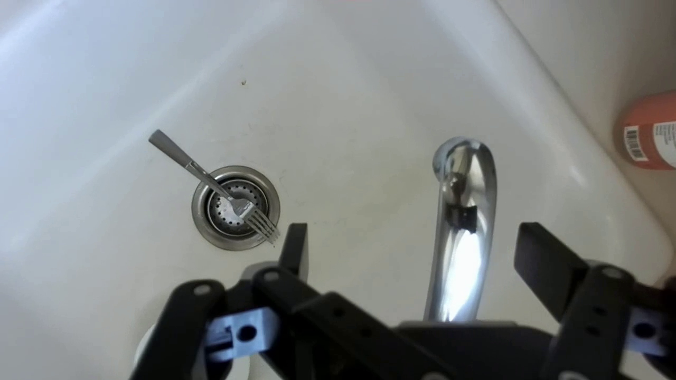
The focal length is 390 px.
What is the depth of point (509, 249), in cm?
38.8
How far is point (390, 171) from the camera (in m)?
0.523
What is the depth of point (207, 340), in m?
0.095
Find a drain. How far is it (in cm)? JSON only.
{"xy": [222, 226], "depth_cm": 51.7}
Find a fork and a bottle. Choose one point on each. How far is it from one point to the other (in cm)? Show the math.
Fork: at (245, 209), depth ≈ 51.8 cm
Bottle: at (644, 133), depth ≈ 32.5 cm
Offset across the image ≈ 38.9 cm
Depth offset = 51.8 - 32.5 = 19.3 cm
Distance = √(offset across the image² + depth offset²) = √(38.9² + 19.3²) = 43.4 cm
